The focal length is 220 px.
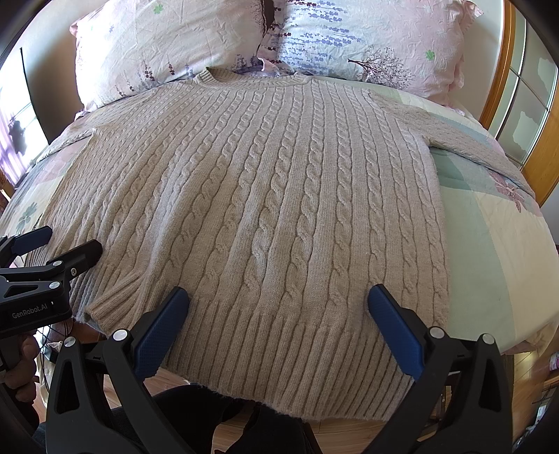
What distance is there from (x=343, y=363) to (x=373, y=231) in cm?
8.2

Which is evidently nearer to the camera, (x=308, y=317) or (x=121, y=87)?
(x=308, y=317)

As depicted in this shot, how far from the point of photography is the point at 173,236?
0.407 feet

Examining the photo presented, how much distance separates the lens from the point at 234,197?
144 millimetres

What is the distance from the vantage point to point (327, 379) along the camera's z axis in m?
0.084

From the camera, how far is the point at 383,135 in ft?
0.640

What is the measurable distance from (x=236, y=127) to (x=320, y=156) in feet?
0.311

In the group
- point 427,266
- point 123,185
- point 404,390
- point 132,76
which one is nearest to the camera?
point 404,390

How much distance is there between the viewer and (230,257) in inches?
4.74

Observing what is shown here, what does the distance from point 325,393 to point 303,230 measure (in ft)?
0.305

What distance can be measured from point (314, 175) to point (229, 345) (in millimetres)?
128

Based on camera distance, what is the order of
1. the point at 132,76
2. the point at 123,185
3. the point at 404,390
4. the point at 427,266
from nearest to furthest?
the point at 404,390 < the point at 427,266 < the point at 123,185 < the point at 132,76

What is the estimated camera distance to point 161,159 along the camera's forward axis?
173 millimetres

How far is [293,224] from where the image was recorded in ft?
0.433

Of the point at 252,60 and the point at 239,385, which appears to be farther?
the point at 252,60

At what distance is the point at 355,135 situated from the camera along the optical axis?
0.627ft

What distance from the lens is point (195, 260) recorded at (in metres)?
0.119

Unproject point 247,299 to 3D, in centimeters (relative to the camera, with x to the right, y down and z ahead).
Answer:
(-1.6, 3.6, 10.7)

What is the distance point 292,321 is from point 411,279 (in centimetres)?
7.5

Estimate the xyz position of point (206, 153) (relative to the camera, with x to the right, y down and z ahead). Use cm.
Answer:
(-6.4, -6.8, 17.4)

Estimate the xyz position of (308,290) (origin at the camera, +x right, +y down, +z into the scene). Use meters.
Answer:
(0.015, 0.032, 0.109)

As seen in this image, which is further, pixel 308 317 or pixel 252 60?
pixel 252 60

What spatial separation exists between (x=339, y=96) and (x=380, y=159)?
0.154 metres
